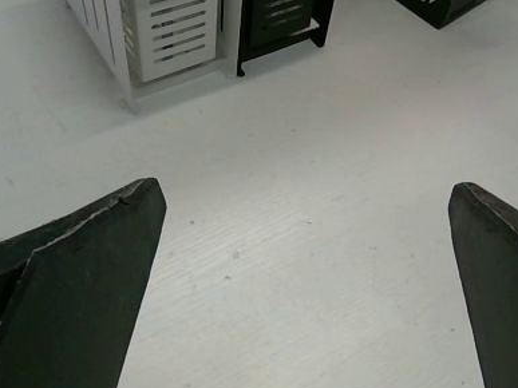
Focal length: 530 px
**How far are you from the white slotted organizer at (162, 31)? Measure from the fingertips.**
about 33.6 cm

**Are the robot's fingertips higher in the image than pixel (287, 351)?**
yes

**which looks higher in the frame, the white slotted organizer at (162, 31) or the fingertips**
the white slotted organizer at (162, 31)

